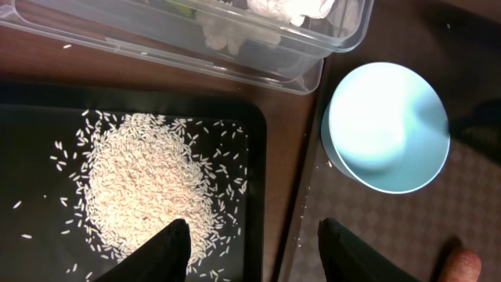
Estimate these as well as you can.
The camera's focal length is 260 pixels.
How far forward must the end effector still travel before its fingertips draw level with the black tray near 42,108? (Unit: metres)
0.147 metres.
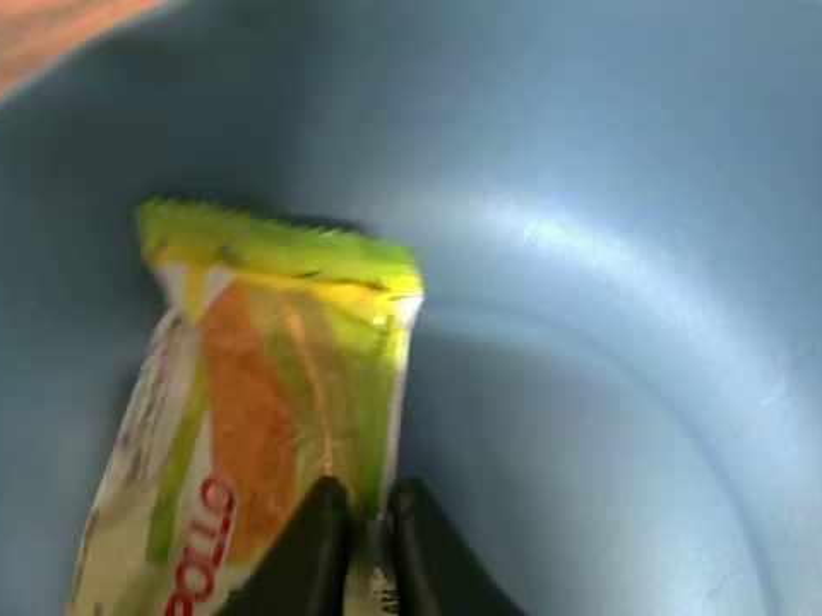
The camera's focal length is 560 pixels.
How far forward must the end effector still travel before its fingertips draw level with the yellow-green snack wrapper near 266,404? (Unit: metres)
0.013 metres.
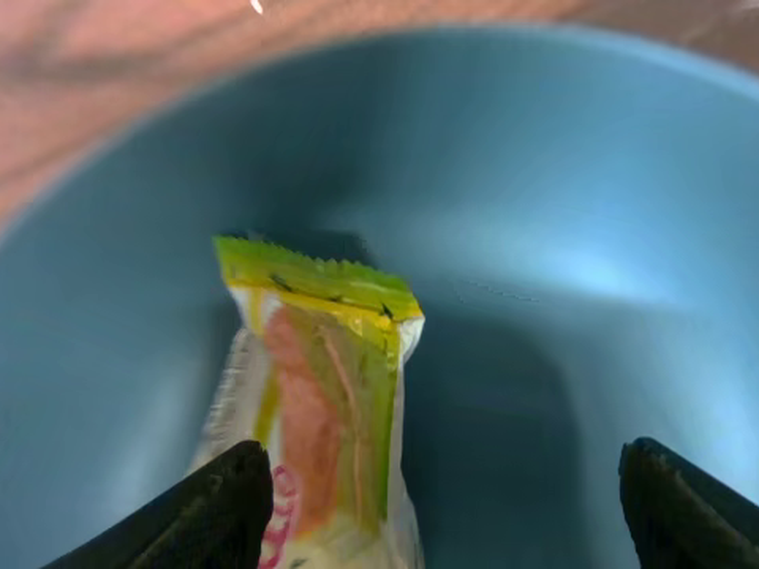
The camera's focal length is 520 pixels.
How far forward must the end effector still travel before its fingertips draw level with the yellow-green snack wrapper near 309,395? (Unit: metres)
0.013 metres.
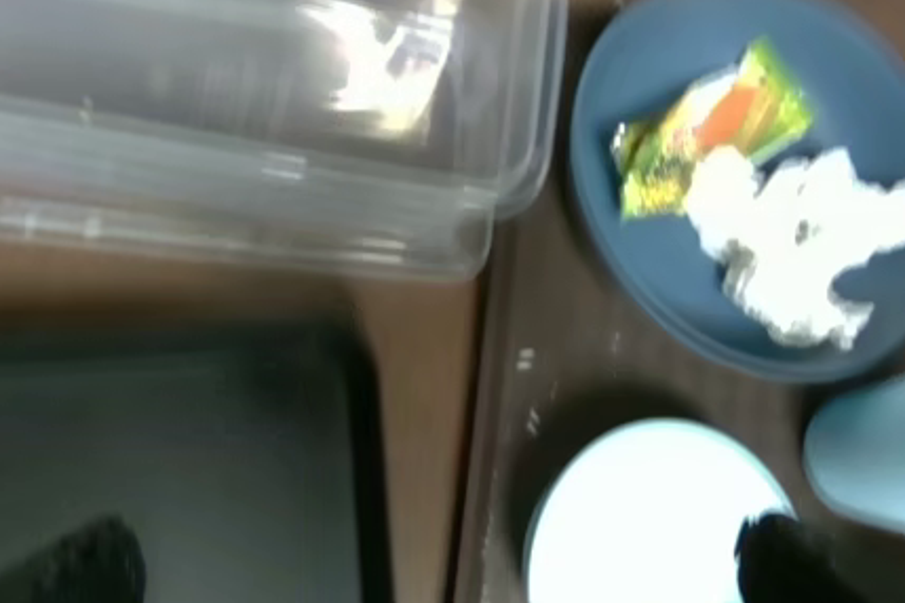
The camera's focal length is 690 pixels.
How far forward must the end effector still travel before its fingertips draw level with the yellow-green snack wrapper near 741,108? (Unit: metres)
0.299 metres.
